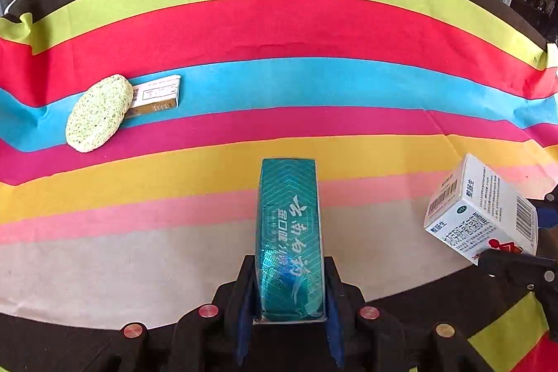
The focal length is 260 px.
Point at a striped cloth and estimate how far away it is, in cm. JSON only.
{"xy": [250, 27], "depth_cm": 21.4}
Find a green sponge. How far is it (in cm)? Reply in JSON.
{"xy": [99, 114], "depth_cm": 17.2}
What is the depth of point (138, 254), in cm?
12.0
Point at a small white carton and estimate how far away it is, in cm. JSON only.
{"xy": [157, 98], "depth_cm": 19.6}
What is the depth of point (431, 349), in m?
0.06
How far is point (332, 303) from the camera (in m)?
0.09
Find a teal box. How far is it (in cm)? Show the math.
Location: (290, 239)
Edge pixels: (256, 241), (321, 239)
Size in pixels = √((321 − 256)² + (241 − 239)²) = 65 px
Real size ≈ 2.5 cm
Depth = focal length × real size ÷ size in pixels = 260 × 2.5 ÷ 65 = 10.0 cm
